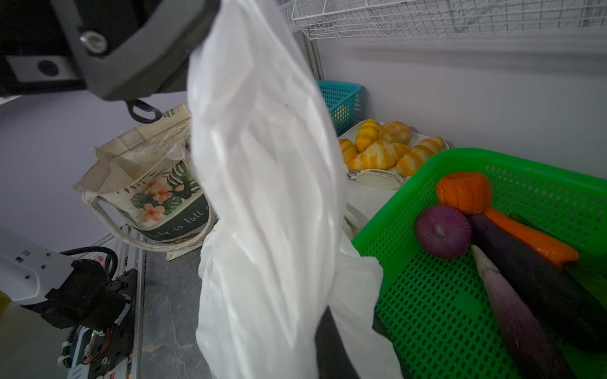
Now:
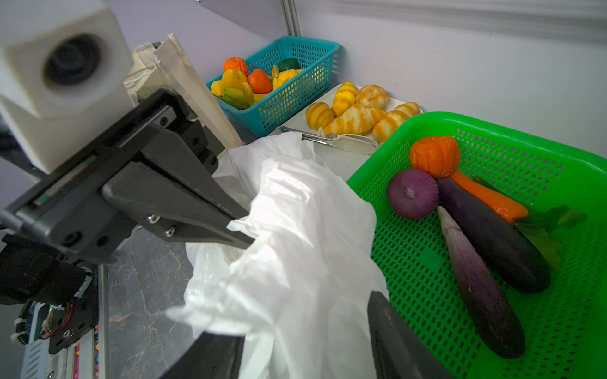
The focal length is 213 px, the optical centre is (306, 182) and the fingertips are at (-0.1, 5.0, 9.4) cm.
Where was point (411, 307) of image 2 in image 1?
[448, 359]
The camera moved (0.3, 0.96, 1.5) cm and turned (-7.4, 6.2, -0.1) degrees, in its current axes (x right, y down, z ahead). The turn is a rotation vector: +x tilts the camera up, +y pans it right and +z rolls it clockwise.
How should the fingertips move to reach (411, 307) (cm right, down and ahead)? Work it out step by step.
Match in image 1: (448, 359)
Lens distortion: small
With the camera's turn undone = (448, 359) rotated by (7.4, -6.2, 0.1) degrees = (406, 309)
Shift in x = 406 - 411 = -5 px, too small to triangulate
Estimated depth ~ 28.1 cm
Right of the camera ~ 13.8 cm
Down from the camera ~ 15.4 cm
Offset = (right, down, depth) - fingertips = (13.8, 15.4, 28.1) - (-0.1, 5.0, 9.4) = (13.9, 10.4, 18.7) cm
Between the fingers? no
